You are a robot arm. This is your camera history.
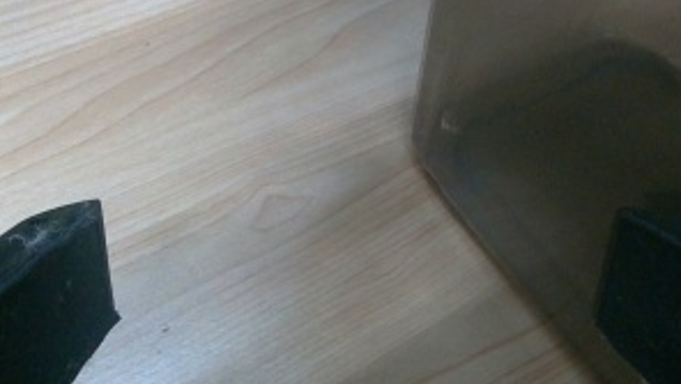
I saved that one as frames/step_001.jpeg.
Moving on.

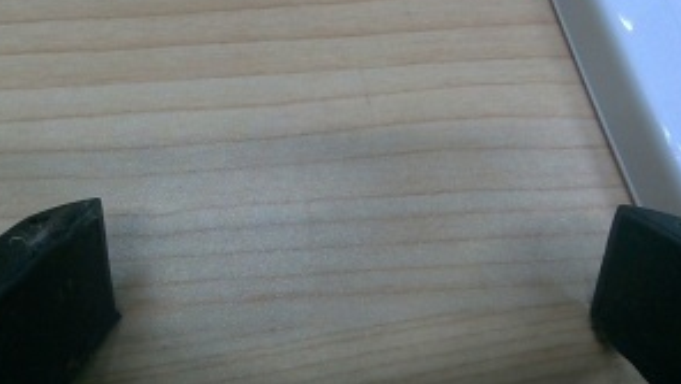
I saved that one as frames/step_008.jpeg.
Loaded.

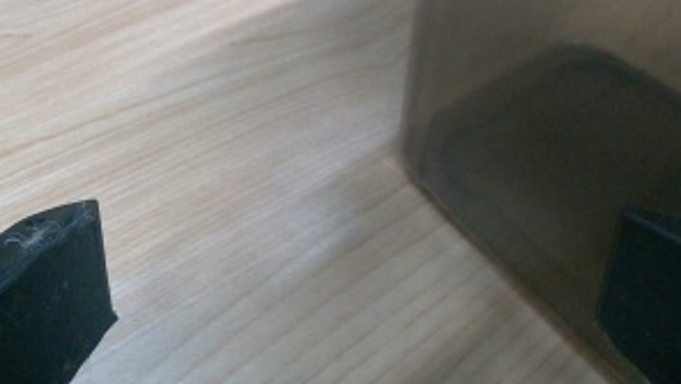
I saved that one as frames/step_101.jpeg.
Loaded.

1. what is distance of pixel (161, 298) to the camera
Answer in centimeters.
approximately 14.5 cm
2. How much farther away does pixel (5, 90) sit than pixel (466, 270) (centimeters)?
approximately 2.7 cm
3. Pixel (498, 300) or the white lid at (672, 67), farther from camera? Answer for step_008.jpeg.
the white lid at (672, 67)
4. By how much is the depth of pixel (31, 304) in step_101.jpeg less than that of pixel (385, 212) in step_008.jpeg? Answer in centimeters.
4.1 cm
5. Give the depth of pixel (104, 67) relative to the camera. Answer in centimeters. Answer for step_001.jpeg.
approximately 18.3 cm
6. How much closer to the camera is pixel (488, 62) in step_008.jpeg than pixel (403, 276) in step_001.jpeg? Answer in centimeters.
2.3 cm
